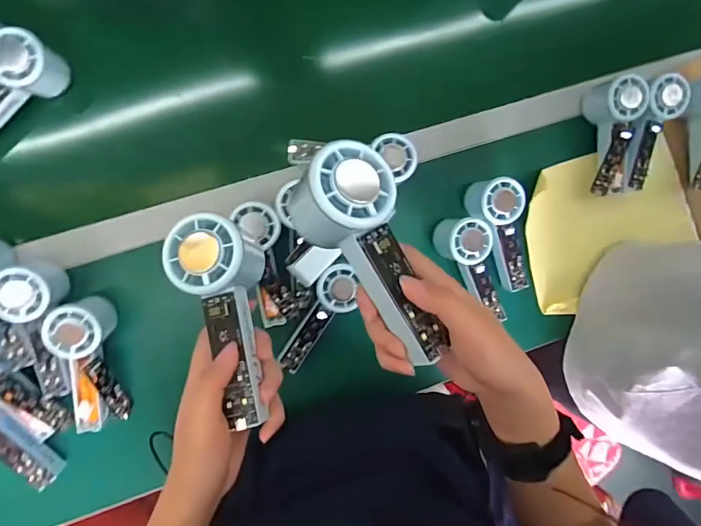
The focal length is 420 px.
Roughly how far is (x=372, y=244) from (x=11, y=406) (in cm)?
47.2

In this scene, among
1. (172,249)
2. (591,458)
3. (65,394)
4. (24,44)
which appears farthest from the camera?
(591,458)

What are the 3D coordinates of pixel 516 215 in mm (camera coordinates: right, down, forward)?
(208, -59, 530)

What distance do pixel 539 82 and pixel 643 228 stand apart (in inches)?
23.67

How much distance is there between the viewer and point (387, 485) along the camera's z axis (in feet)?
0.96

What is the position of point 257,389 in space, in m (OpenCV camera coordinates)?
(-0.066, 0.090, 0.300)

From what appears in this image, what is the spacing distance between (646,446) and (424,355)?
0.43m

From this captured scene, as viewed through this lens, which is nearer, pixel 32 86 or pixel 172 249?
pixel 172 249

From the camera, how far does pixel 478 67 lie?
4.084 feet

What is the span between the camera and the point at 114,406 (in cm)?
50.0

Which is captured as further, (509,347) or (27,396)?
(27,396)

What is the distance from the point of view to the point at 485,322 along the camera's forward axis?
0.26 meters

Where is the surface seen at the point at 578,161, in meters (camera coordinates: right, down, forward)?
(0.303, -0.135, 0.561)

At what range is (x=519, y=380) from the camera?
0.28 meters

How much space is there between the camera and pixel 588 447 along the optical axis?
98.5 centimetres

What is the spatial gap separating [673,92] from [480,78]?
2.616 ft

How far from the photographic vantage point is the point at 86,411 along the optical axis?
0.49 meters

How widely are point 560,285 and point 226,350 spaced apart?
0.51 m

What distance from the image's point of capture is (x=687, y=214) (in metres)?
0.62

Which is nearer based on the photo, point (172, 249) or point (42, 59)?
point (172, 249)

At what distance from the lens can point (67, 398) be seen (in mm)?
488

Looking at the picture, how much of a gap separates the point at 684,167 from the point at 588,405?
373mm

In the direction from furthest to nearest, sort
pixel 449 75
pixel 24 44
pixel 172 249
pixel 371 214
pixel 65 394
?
pixel 449 75 > pixel 65 394 > pixel 24 44 > pixel 172 249 > pixel 371 214
